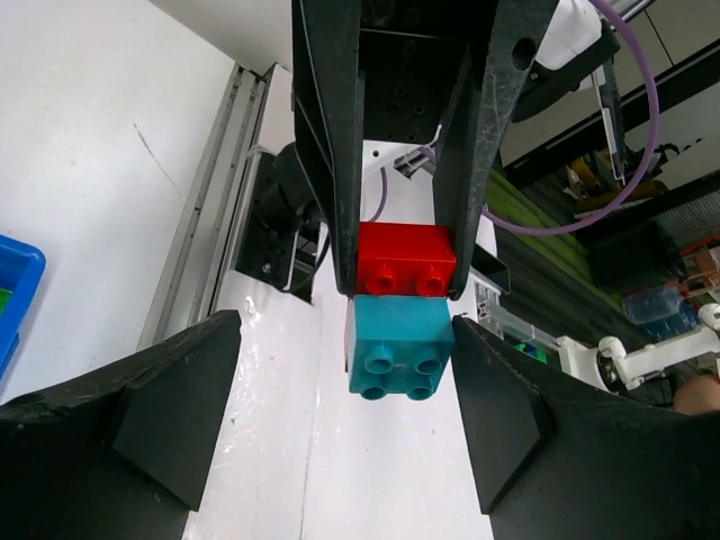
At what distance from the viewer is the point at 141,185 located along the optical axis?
499mm

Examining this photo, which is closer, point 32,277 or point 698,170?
point 32,277

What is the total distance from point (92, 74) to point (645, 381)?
1134 mm

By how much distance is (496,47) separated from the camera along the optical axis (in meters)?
0.130

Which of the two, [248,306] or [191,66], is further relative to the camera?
[191,66]

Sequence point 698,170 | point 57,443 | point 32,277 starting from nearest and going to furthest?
point 57,443 < point 32,277 < point 698,170

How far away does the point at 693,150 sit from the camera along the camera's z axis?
347.6 centimetres

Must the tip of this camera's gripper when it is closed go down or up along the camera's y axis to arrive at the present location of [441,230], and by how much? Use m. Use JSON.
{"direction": "up", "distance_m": 0.032}

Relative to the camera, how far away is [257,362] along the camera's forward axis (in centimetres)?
50.8

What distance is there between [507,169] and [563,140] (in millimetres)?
467

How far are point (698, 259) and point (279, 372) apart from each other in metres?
4.714

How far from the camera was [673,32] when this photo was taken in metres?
2.785

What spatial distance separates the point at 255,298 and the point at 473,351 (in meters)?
0.445

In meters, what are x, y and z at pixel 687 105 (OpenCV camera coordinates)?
(2.423, -1.247, 3.230)

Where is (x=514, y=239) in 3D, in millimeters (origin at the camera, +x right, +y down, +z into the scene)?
(1140, -257, 3255)

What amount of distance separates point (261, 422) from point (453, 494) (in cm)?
33.8

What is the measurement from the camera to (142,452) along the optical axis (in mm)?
85

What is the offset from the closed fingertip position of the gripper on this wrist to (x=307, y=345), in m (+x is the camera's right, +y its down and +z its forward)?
(-0.061, 0.076, 0.418)

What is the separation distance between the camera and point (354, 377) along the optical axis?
0.147 metres

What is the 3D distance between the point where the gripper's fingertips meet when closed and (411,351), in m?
0.026

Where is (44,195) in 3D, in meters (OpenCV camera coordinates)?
(-0.309, -0.077, 0.427)

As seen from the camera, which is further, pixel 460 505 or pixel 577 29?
pixel 460 505

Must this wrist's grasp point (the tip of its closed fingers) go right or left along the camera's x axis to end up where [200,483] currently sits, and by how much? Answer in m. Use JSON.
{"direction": "left", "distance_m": 0.037}

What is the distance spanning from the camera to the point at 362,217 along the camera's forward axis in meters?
0.733

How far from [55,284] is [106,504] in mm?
411

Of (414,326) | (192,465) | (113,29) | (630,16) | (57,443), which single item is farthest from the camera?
(630,16)

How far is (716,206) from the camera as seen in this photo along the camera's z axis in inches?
143.42
